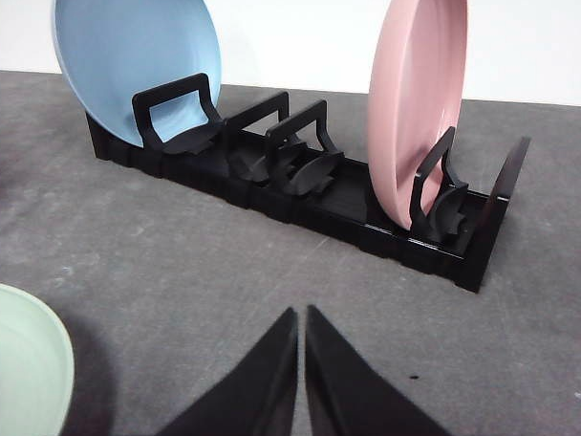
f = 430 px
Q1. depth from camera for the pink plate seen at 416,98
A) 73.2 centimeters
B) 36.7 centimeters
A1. B)

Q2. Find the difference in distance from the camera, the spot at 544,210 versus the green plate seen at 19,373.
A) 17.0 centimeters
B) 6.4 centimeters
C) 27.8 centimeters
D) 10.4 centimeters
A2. A)

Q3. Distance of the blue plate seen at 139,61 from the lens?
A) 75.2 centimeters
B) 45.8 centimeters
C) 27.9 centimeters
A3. B)

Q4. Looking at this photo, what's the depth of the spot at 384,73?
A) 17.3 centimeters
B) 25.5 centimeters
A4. B)

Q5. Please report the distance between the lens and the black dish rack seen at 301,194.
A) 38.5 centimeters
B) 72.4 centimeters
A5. A)

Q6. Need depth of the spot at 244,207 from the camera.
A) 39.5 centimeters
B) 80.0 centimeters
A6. A)

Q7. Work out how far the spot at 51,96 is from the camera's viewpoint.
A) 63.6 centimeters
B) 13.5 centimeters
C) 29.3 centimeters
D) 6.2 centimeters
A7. A)

